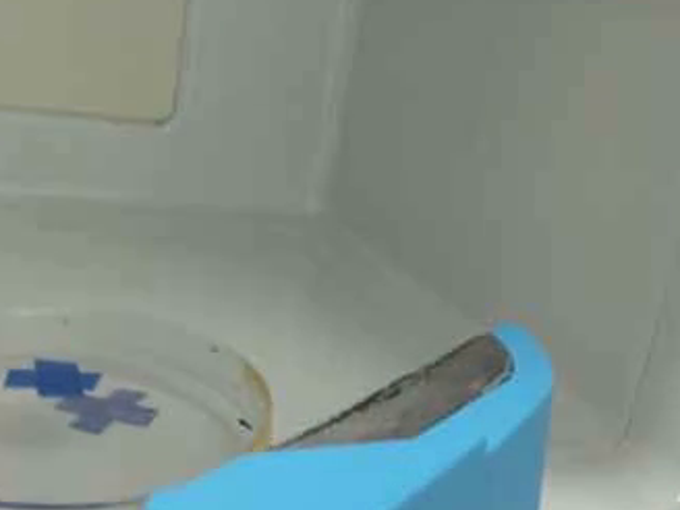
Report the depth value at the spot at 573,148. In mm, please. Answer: 296 mm.
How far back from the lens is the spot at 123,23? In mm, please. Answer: 412 mm.
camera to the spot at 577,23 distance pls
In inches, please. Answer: 11.6 in.
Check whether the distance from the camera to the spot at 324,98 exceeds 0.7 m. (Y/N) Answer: N.
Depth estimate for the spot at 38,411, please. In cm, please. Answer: 25.0 cm.
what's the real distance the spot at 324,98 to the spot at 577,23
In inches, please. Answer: 7.1 in.
